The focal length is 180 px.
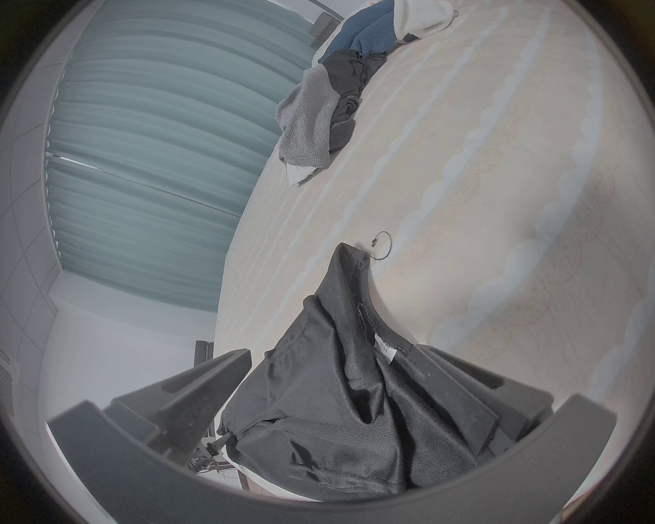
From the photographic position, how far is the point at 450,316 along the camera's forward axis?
0.089 m

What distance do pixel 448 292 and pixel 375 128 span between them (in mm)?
217

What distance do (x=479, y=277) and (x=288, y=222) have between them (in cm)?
31.6

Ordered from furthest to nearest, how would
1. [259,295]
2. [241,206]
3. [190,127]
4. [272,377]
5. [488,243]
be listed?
[241,206]
[190,127]
[259,295]
[272,377]
[488,243]

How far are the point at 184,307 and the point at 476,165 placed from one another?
2.950 meters

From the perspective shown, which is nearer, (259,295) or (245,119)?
(259,295)

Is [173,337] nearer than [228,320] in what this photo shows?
No

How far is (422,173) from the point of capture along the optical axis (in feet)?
0.416

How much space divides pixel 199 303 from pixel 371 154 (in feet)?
8.784

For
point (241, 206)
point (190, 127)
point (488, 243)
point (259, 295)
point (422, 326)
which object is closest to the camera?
point (488, 243)

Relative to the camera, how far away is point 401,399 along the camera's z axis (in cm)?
8.7

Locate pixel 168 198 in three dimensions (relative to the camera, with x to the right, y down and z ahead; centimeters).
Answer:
(-138.0, -56.2, 115.8)

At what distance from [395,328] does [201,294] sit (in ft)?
8.227

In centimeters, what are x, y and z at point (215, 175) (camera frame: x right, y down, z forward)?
(-91.5, -71.6, 120.8)

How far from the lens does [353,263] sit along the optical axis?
0.153m

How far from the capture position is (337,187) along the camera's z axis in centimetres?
22.6

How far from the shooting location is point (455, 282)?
9.2cm

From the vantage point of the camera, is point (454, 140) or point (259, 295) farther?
point (259, 295)

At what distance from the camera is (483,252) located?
8.2 centimetres

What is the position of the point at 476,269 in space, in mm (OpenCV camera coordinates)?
(87, 4, 84)

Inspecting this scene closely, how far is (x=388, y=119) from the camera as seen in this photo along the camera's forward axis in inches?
6.88

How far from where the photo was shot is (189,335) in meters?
1.849

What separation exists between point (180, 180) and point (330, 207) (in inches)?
64.05
